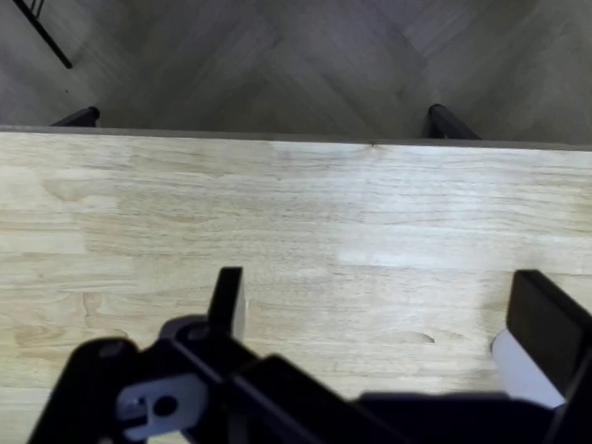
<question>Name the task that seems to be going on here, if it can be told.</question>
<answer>Unclear; the gripper is over a mostly bare table.</answer>
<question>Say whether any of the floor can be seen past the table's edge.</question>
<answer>Yes, part of the floor is visible beyond the table's edge.</answer>
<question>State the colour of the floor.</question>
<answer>The floor is grey.</answer>
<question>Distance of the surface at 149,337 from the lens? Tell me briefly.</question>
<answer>60.6 cm or so.</answer>
